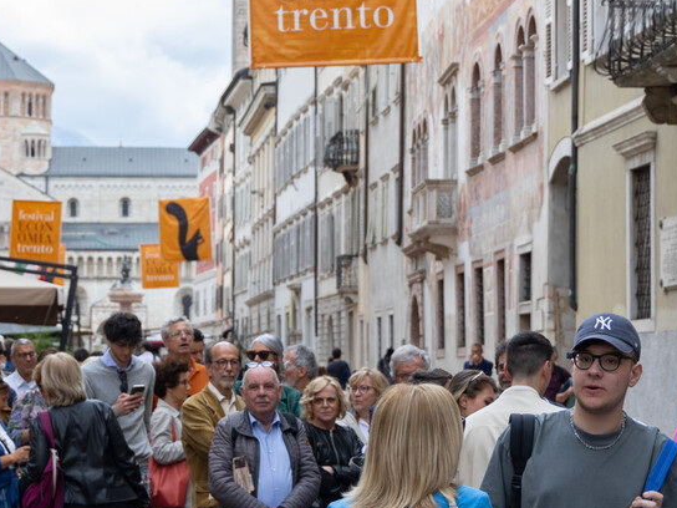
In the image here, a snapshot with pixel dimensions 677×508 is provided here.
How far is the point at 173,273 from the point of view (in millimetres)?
57074

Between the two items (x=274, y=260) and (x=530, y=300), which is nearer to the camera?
(x=530, y=300)

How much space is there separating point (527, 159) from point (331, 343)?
22.6m

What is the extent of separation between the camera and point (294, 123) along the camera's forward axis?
57.9 m

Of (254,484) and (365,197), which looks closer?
(254,484)

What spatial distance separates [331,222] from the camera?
49.2 metres

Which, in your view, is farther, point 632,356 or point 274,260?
point 274,260

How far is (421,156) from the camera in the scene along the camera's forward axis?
35.1 meters

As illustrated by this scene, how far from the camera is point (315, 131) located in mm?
51876

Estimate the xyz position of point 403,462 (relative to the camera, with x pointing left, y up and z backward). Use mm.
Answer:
(-182, -588, -5144)

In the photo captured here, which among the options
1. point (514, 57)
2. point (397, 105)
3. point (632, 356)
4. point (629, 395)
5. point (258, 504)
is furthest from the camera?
point (397, 105)

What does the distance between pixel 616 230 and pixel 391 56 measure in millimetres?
6253

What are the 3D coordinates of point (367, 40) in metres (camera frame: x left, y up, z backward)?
(-0.27, 1.98, -16.77)

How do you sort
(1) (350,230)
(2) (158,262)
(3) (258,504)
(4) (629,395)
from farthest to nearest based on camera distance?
(2) (158,262), (1) (350,230), (4) (629,395), (3) (258,504)

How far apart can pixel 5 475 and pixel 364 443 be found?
2.58 metres

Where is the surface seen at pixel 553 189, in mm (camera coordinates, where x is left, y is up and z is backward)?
(-2870, 865, -24630)

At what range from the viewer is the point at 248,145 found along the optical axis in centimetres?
7854

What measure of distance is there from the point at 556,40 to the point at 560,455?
19179 mm

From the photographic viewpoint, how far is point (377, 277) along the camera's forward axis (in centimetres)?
4059

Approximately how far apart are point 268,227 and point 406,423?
6330cm

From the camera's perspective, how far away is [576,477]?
5469mm

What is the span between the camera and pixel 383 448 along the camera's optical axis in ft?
17.0

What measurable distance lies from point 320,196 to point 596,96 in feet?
95.1
